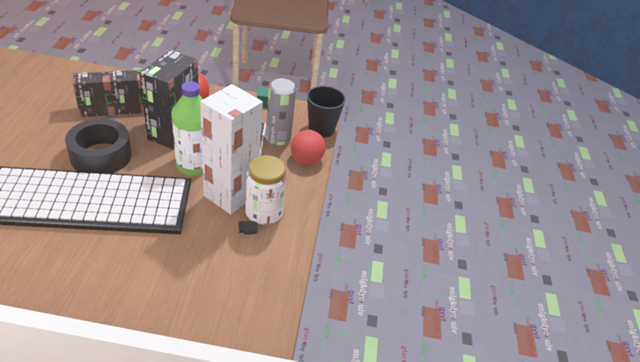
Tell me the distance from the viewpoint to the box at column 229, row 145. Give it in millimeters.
about 882 millimeters

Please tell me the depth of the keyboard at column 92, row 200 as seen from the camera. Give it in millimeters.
about 952 millimeters

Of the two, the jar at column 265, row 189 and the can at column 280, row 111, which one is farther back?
the can

